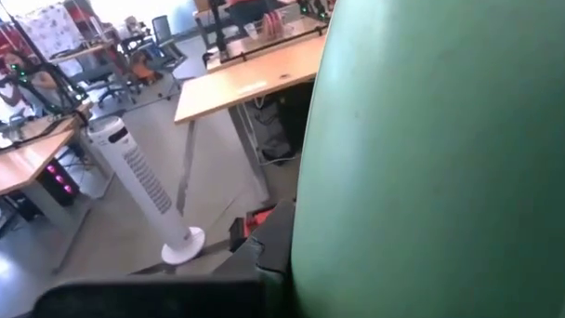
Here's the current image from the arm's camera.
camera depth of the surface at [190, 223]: 211.8cm.
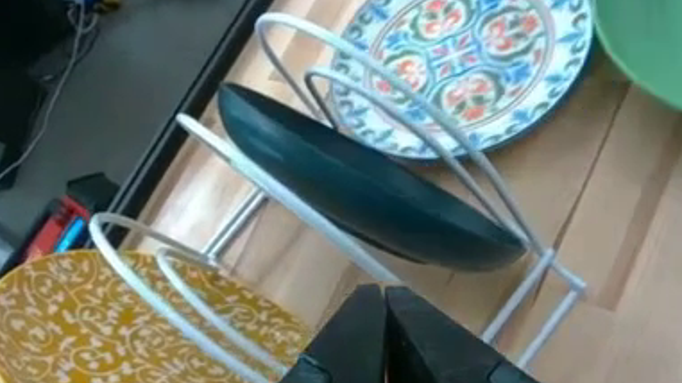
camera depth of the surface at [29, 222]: 201.6cm.
